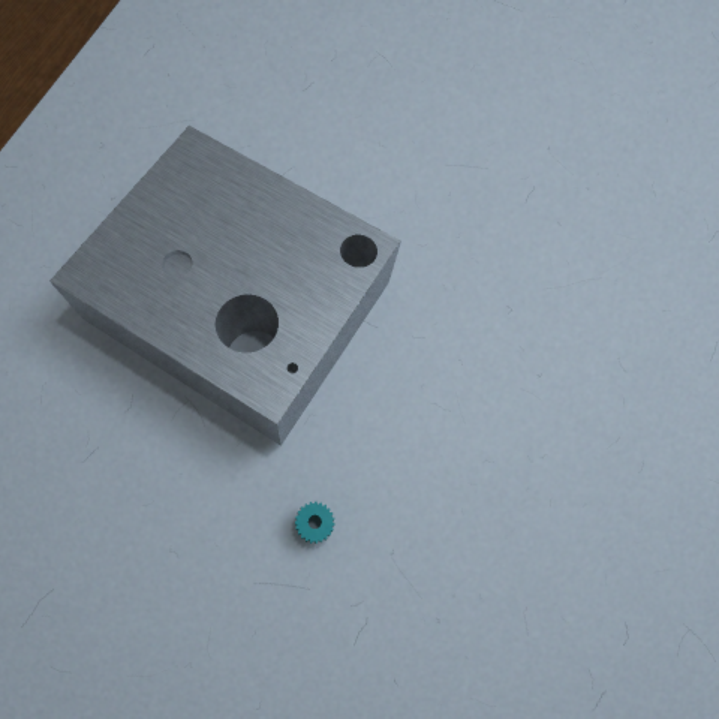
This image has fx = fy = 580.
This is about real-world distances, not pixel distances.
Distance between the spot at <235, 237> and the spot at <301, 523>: 189 millimeters
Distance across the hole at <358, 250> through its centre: 25 millimeters
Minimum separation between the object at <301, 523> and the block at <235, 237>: 44 millimeters
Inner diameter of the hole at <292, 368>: 7 millimeters
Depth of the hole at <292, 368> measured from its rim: 14 millimeters
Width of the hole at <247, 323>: 40 millimeters
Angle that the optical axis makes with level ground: 69 degrees
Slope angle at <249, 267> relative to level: 0 degrees
